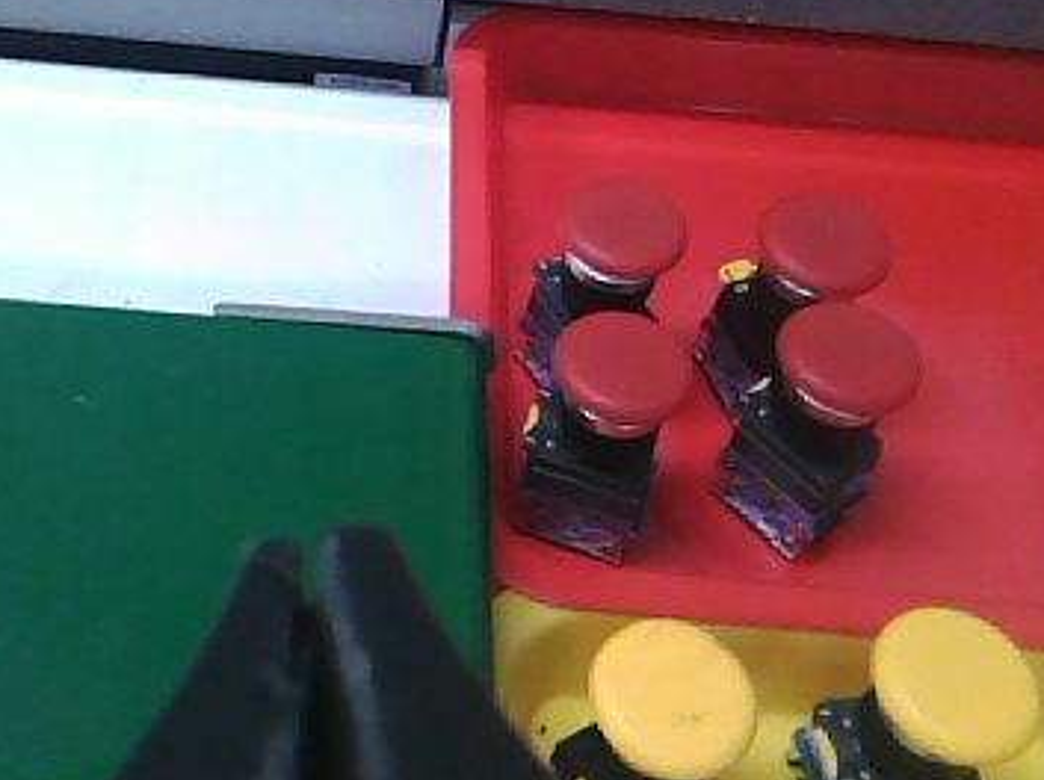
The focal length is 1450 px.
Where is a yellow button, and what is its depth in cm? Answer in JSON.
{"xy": [675, 698], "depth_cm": 33.1}
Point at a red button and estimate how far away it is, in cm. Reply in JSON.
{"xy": [622, 373], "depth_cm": 39.0}
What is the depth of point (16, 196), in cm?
52.7
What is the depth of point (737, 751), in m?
0.326
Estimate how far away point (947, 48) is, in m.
0.539
